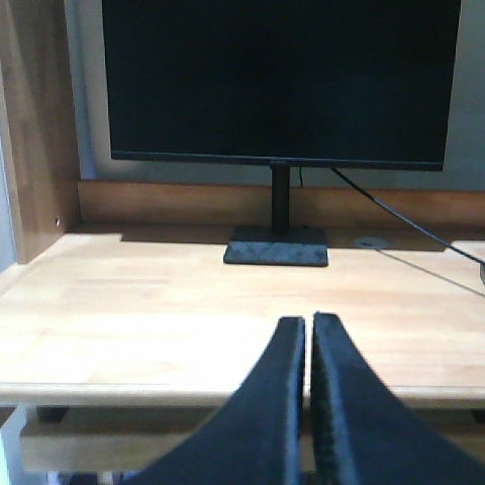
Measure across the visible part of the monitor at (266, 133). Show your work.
Physical size: about 53.4 cm
Endpoints: (109, 133), (446, 133)
Size in pixels = 446 - 109 = 337 px
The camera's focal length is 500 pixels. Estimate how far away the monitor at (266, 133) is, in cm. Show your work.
Distance from the camera = focal length * physical size / size in pixels = 500 * 53.4 / 337 = 79.2 cm
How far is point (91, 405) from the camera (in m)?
0.507
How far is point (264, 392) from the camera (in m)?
0.082
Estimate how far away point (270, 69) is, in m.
0.779
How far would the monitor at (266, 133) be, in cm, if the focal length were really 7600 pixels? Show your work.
Distance from the camera = focal length * physical size / size in pixels = 7600 * 53.4 / 337 = 1204.3 cm
